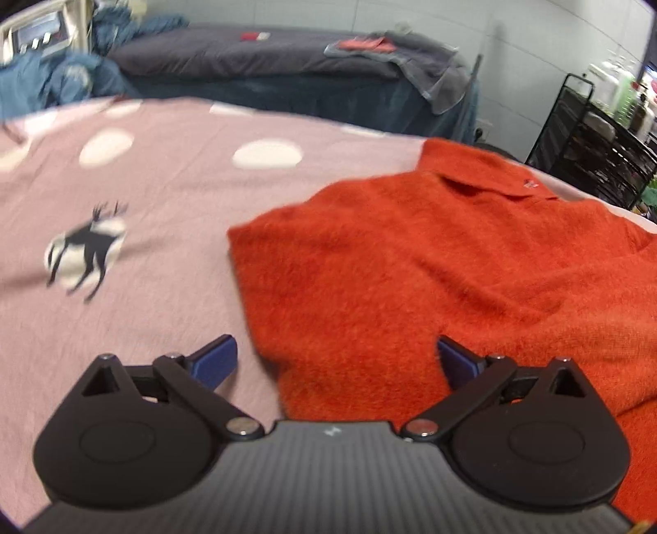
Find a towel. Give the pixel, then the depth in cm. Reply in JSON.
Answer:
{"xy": [435, 70], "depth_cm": 61.8}

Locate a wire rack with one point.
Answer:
[596, 140]

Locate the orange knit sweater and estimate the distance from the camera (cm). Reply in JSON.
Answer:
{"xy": [431, 267], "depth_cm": 17.5}

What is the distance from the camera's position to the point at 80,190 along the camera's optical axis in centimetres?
22.5

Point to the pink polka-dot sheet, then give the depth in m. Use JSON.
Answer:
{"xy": [156, 173], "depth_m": 0.256}

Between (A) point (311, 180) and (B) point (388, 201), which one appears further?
(A) point (311, 180)

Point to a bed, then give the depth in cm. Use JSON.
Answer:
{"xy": [255, 62], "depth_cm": 70.9}

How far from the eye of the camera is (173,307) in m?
0.176

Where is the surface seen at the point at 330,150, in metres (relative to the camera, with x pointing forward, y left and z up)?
(0.307, 0.004, 0.125)

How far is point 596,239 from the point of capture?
0.231 metres

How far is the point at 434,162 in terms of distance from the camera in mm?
270

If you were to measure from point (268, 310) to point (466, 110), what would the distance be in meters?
0.837

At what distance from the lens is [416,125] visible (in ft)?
2.342

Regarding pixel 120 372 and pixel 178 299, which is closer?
pixel 120 372

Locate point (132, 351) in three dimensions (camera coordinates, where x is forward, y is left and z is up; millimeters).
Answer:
(151, 122, -49)

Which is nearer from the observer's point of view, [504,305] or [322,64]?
[504,305]

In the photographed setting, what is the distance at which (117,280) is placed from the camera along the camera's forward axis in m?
0.179

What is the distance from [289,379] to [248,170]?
20.7 cm

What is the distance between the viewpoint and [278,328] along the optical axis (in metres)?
0.159

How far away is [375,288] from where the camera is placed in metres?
0.155

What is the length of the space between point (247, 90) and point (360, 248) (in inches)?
32.30

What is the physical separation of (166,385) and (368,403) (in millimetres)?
87
